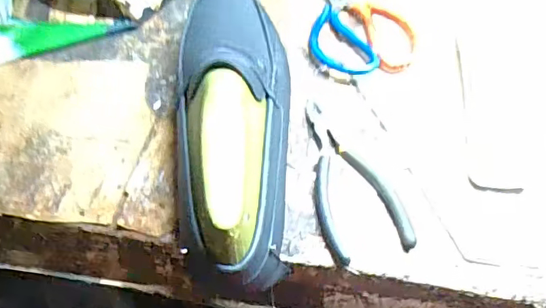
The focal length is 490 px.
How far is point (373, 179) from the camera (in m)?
0.41
